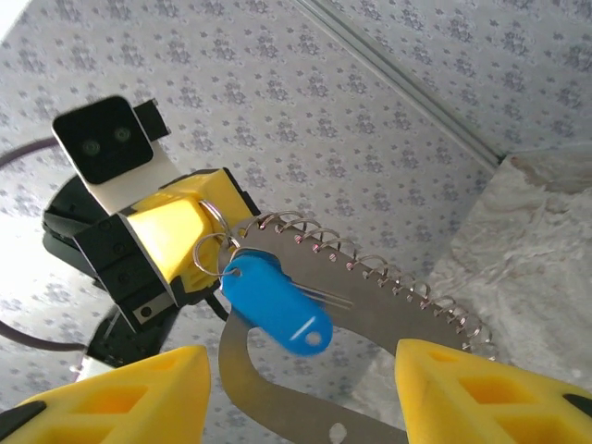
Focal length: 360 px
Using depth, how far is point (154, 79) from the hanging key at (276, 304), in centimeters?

69.5 cm

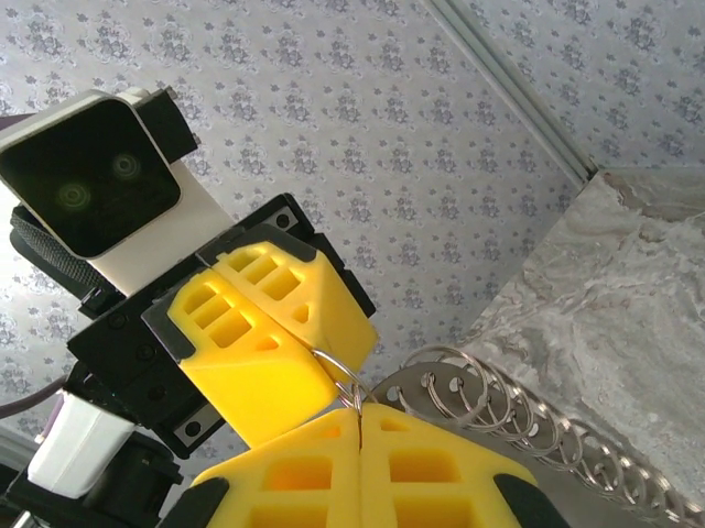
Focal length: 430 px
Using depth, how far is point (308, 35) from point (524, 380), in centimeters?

63.5 cm

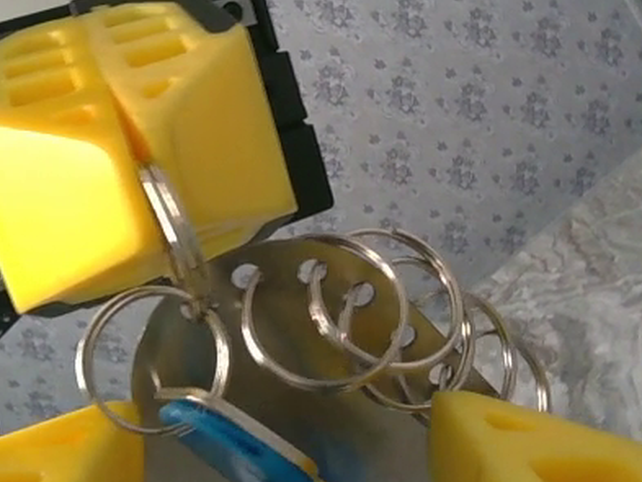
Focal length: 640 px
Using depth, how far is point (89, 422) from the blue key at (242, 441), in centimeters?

2.2 cm

